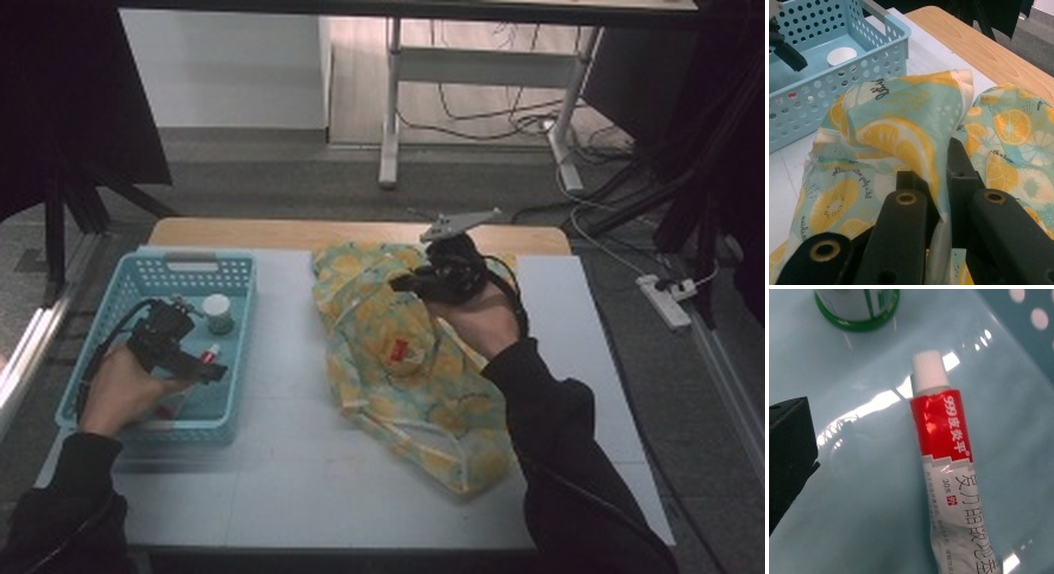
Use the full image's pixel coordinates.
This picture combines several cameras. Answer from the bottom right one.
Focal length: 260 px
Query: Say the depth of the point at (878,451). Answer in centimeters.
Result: 11.8 centimeters
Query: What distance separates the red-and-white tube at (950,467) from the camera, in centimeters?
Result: 9.9 centimeters
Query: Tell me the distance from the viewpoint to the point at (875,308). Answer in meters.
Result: 0.112 meters
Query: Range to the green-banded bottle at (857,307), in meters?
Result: 0.108 meters
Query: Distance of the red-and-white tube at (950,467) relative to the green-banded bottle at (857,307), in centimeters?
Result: 7.6 centimeters
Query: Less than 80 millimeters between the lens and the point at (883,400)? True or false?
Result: false
